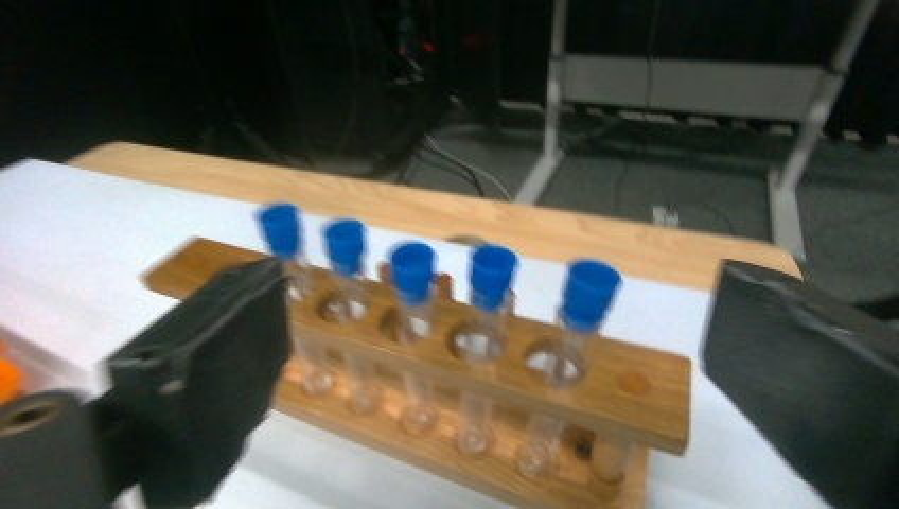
- If the robot exchanged the positions of the blue cap seen at (495, 259) and the blue-capped test tube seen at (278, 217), would the blue cap seen at (495, 259) appear on the left or right of the blue-capped test tube?
= left
- To make the blue cap seen at (495, 259) bump the blue-capped test tube by a sideways shove, should the shove go leftward or rightward, as the camera sees it?
= leftward
